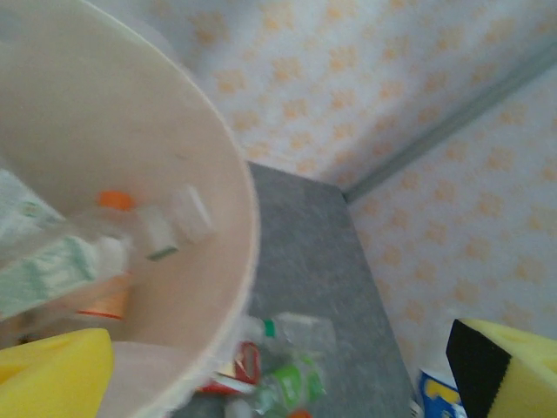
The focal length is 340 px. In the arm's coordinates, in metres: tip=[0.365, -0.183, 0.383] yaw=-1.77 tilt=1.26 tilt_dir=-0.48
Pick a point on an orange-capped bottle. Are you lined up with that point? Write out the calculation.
Orange-capped bottle: pixel (114, 203)
Where the gripper would land if it went straight down: (164, 387)
Offset right in the picture ≈ -0.029 m
Offset up in the picture ≈ 0.173 m
Picture right, in the arm's axes = (cos(yaw), sin(yaw)) = (cos(-1.77), sin(-1.77)) = (-0.198, -0.980)
Picture up, in the arm's axes = (-sin(yaw), cos(yaw)) = (0.980, -0.198)
Move = offset right · picture right + offset up · picture up = -0.029 · (-0.198, -0.980) + 0.173 · (0.980, -0.198) = (0.175, -0.006) m
Goal = tip + move = (0.365, -0.183) + (0.175, -0.006) = (0.540, -0.189) m
Length of the move = √(0.175² + (-0.006)²) = 0.175 m
Lined up (within 0.02 m)? 0.175 ≥ 0.02, so no
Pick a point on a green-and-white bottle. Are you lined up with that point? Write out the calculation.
Green-and-white bottle: pixel (43, 266)
Where the gripper would land if it went straight down: (164, 387)
Offset right in the picture ≈ -0.058 m
Offset up in the picture ≈ 0.073 m
Picture right, in the arm's axes = (cos(yaw), sin(yaw)) = (cos(-1.77), sin(-1.77)) = (-0.198, -0.980)
Picture up, in the arm's axes = (-sin(yaw), cos(yaw)) = (0.980, -0.198)
Move = offset right · picture right + offset up · picture up = -0.058 · (-0.198, -0.980) + 0.073 · (0.980, -0.198) = (0.083, 0.042) m
Goal = tip + move = (0.365, -0.183) + (0.083, 0.042) = (0.448, -0.141) m
Length of the move = √(0.083² + 0.042²) = 0.093 m
Lined up (within 0.02 m)? 0.093 ≥ 0.02, so no
